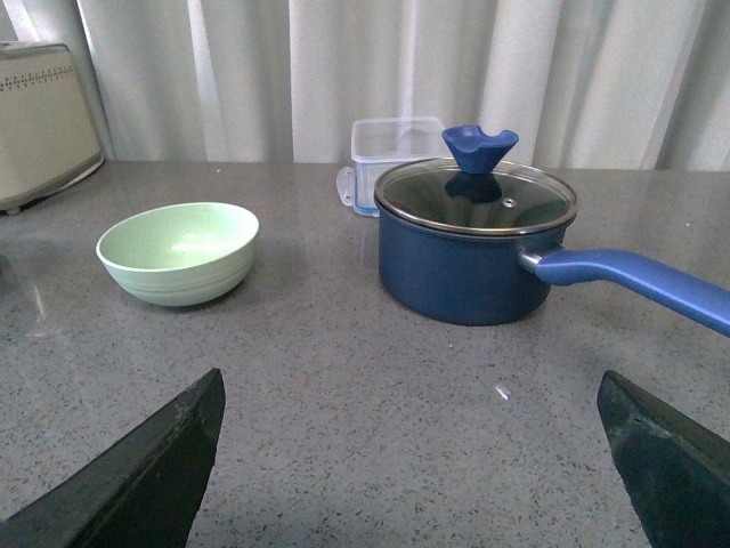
Query: Along the gripper's pointing direction, would the green bowl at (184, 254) lie beyond a 20 cm advance?
Options: No | Yes
Result: Yes
Query: hmm, the green bowl... left of my hand or right?
Options: left | right
Result: left
